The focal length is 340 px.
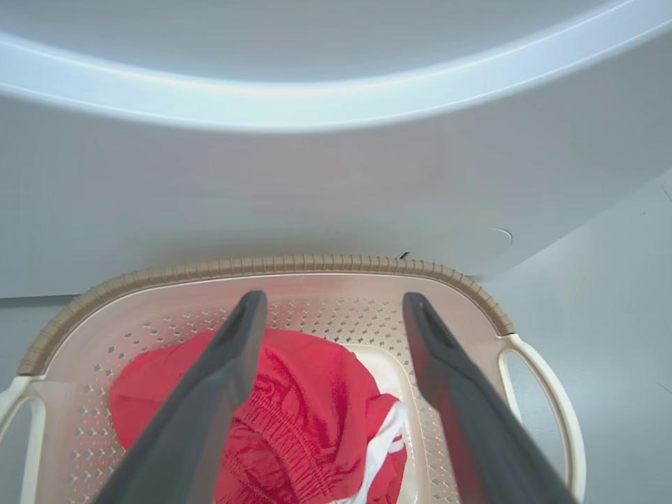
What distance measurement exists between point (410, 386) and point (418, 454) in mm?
51

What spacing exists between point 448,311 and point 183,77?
19.3cm

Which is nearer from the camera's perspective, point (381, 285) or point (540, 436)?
point (381, 285)

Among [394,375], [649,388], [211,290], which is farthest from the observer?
[649,388]

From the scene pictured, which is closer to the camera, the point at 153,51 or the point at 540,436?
the point at 153,51

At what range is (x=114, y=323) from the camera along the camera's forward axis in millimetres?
189

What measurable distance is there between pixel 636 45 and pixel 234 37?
17.7cm

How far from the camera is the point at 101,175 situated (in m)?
0.168

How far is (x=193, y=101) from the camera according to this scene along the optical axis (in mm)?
141

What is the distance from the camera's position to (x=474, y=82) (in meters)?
0.157

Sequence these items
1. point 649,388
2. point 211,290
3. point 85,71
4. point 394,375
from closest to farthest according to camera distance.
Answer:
point 85,71, point 211,290, point 394,375, point 649,388

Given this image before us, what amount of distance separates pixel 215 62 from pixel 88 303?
135 millimetres

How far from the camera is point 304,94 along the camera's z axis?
15.1 centimetres

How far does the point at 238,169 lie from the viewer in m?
0.181

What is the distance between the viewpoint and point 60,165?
0.157 meters

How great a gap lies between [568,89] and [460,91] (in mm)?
60

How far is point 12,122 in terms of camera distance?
5.20 inches

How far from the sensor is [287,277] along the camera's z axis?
21.5cm

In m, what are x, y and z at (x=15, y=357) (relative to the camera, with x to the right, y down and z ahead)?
(-0.247, 0.081, 0.253)

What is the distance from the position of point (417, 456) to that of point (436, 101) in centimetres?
24.8

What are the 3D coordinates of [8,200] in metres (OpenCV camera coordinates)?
(-0.165, -0.026, 0.170)

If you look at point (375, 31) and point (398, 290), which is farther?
point (398, 290)

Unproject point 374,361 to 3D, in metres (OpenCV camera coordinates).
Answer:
(0.034, 0.097, 0.297)
